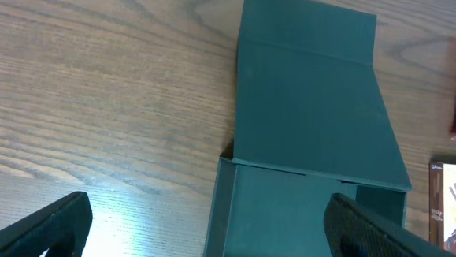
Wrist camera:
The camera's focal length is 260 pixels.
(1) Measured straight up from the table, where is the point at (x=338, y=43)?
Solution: approx. 0.0 centimetres
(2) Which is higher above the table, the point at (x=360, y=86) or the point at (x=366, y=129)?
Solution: the point at (x=366, y=129)
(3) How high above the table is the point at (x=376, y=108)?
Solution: approx. 3.9 centimetres
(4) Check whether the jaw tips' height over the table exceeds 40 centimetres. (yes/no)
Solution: no
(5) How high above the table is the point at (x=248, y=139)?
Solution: approx. 7.4 centimetres
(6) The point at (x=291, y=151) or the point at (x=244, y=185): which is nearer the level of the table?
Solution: the point at (x=244, y=185)
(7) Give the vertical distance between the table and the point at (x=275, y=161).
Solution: approx. 8.5 centimetres
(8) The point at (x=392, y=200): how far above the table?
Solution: approx. 6.4 centimetres
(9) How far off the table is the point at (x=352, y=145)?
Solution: approx. 6.9 centimetres
